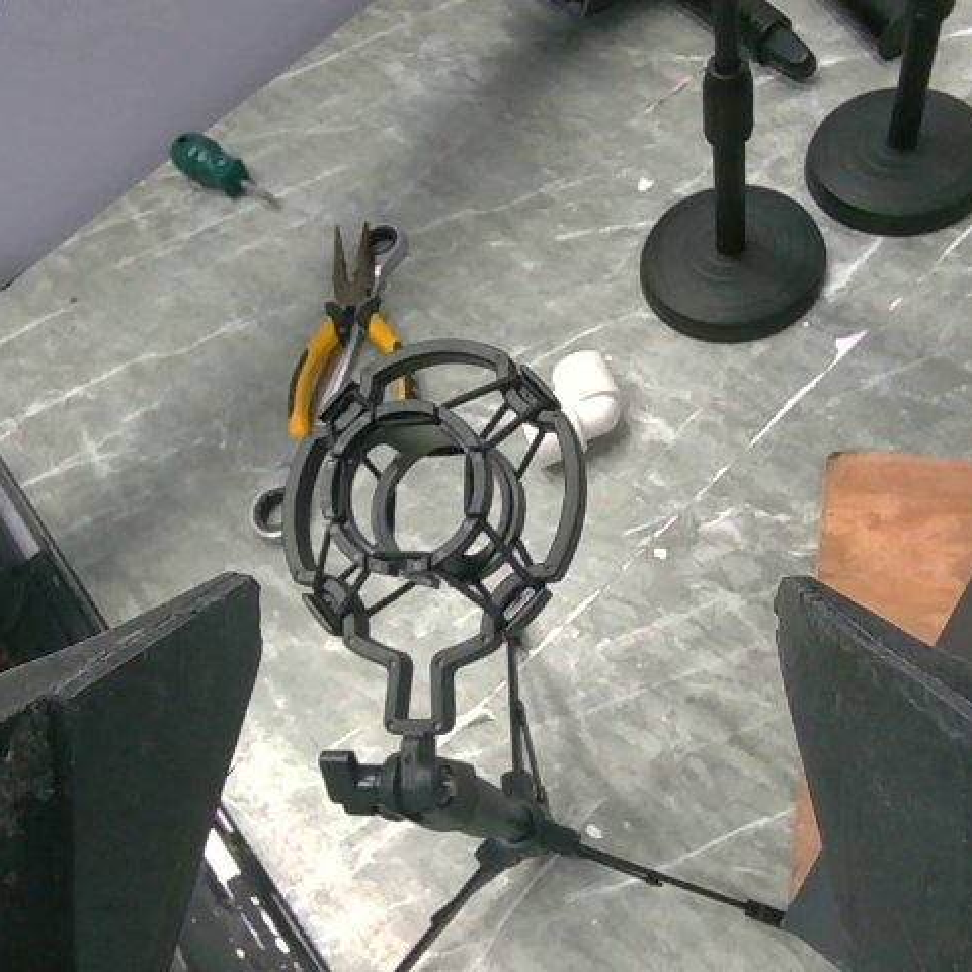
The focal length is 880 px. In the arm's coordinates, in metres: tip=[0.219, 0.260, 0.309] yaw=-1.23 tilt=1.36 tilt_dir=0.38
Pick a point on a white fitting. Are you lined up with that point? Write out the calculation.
White fitting: pixel (586, 389)
Spot straight below the gripper: (671, 815)
Offset right in the picture ≈ -0.029 m
Offset up in the picture ≈ 0.215 m
Picture right, in the arm's axes = (cos(yaw), sin(yaw)) = (cos(-1.23), sin(-1.23)) = (0.334, -0.942)
Picture up, in the arm's axes = (-sin(yaw), cos(yaw)) = (0.942, 0.334)
Move = offset right × picture right + offset up × picture up = -0.029 × (0.334, -0.942) + 0.215 × (0.942, 0.334) = (0.193, 0.099) m
Goal = tip + move = (0.219, 0.260) + (0.193, 0.099) = (0.412, 0.359) m
Distance to move = √(0.193² + 0.099²) = 0.217 m
Lined up (within 0.02 m)? 0.217 ≥ 0.02, so no
